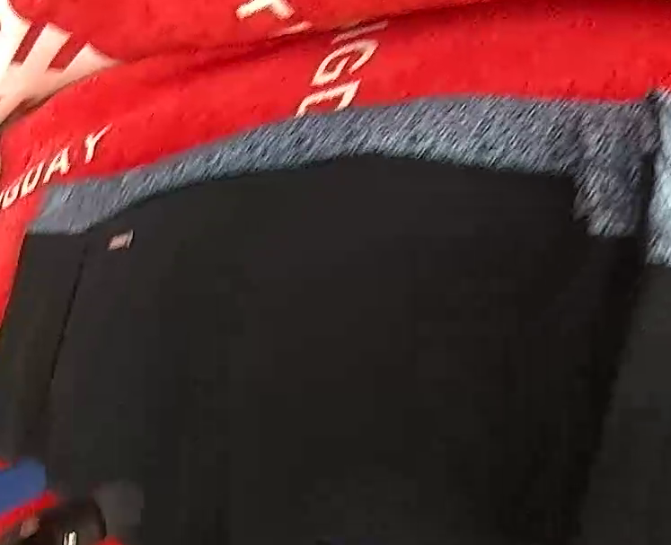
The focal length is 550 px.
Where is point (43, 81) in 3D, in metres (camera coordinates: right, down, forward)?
(-0.257, -0.181, 0.415)

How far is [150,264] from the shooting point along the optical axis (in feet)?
0.846

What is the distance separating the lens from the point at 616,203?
0.473 ft

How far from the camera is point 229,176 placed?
0.809 feet

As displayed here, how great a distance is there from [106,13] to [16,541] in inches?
12.87

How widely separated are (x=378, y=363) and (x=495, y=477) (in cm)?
5.1

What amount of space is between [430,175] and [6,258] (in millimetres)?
382

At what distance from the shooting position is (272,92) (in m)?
0.306

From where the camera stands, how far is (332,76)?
285 millimetres

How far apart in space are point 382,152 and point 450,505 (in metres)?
0.127

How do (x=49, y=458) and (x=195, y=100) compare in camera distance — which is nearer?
(x=49, y=458)

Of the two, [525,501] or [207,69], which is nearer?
[525,501]

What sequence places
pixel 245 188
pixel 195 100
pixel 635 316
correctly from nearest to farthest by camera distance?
pixel 635 316 < pixel 245 188 < pixel 195 100

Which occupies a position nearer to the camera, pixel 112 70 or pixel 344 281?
pixel 344 281

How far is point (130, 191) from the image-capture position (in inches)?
11.66

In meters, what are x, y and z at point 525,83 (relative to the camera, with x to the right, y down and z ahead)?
(0.077, -0.086, 0.222)

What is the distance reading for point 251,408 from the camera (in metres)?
0.189

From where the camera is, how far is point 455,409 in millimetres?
150

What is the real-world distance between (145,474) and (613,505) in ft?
0.596

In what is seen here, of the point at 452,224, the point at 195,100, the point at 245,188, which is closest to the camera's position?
the point at 452,224

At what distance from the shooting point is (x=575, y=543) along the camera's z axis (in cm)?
11.5

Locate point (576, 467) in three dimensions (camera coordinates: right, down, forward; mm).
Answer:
(62, 49, 126)

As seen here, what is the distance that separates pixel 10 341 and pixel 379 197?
0.949 ft
